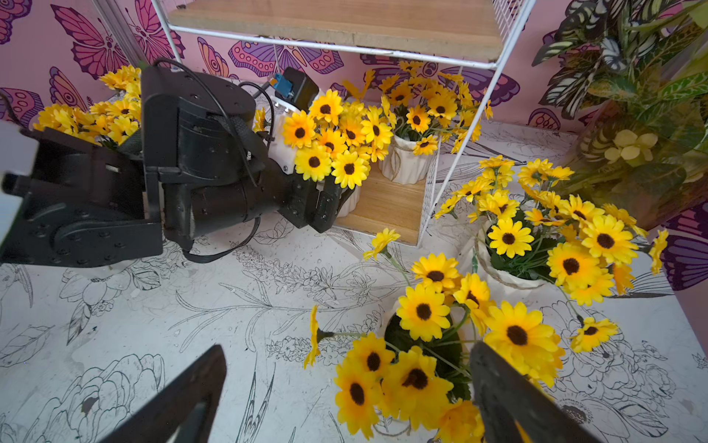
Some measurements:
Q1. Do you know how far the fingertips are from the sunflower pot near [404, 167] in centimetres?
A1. 34.3 cm

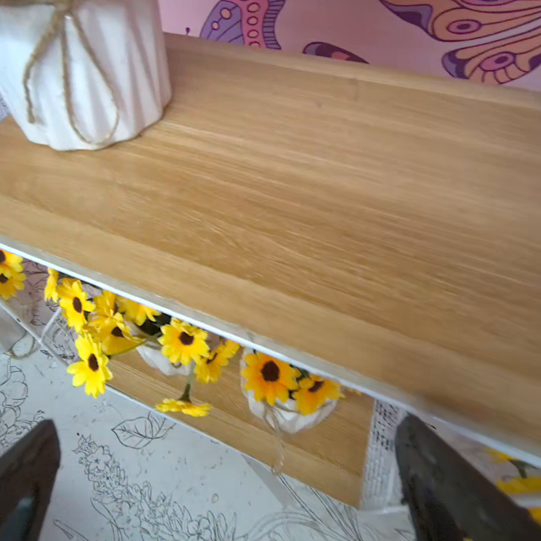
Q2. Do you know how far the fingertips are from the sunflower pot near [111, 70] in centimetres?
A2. 15.0 cm

